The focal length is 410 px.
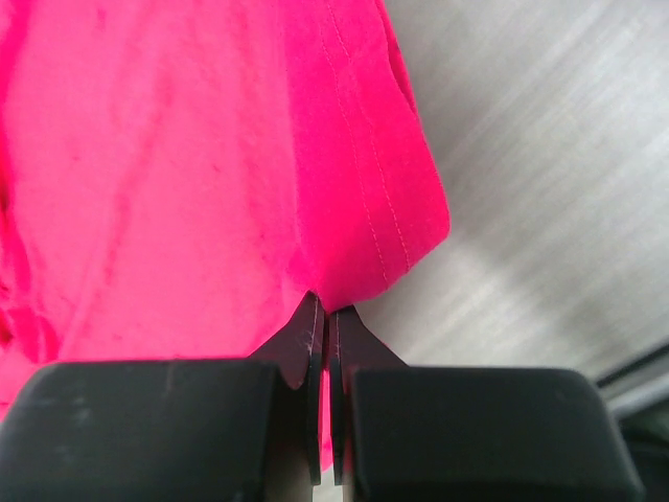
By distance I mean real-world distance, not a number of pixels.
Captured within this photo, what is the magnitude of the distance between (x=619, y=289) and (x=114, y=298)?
393 mm

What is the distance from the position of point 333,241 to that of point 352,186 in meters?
0.02

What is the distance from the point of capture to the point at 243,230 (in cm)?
29.5

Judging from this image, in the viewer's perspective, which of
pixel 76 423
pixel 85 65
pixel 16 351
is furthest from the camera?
pixel 16 351

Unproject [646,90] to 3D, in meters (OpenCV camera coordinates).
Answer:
(0.142, -0.073, 0.185)

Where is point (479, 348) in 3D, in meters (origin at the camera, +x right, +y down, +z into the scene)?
(0.092, 0.063, 0.262)

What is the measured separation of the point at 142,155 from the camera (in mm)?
304

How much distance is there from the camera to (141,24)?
0.27 meters

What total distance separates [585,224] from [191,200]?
256 mm

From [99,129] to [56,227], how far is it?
122 millimetres

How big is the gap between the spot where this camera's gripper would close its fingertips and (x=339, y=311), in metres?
0.03

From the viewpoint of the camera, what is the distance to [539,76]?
198 mm

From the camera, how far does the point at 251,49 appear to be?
0.805 ft

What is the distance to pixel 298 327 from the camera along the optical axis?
10.4 cm

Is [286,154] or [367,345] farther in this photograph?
[286,154]

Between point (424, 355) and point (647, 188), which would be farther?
point (424, 355)

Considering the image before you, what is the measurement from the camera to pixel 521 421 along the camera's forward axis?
3.2cm

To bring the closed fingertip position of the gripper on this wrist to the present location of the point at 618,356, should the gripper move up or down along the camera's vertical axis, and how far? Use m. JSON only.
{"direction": "down", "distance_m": 0.042}

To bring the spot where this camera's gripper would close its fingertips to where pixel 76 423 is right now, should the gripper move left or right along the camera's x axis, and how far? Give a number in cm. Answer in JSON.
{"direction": "left", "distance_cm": 1.8}

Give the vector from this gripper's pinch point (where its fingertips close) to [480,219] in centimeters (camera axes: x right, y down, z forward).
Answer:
(8.5, -3.6, 8.3)

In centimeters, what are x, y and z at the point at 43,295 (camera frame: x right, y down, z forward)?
(-30.4, 4.7, 42.0)

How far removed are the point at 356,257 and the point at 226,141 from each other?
179 millimetres

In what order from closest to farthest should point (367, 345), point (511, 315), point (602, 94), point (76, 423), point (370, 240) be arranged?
1. point (76, 423)
2. point (367, 345)
3. point (370, 240)
4. point (602, 94)
5. point (511, 315)

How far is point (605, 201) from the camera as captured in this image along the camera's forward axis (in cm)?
20.7

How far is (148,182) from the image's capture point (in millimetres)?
312

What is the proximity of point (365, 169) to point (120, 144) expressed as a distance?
0.25 meters
